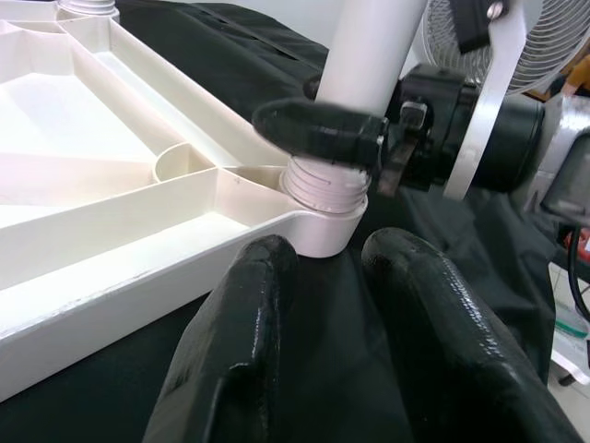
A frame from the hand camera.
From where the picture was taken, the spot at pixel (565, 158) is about 13 cm away.
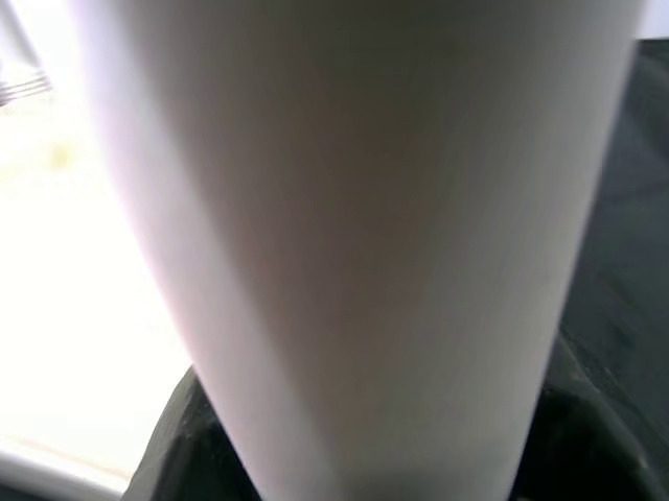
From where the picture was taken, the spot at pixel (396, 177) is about 5 cm away.
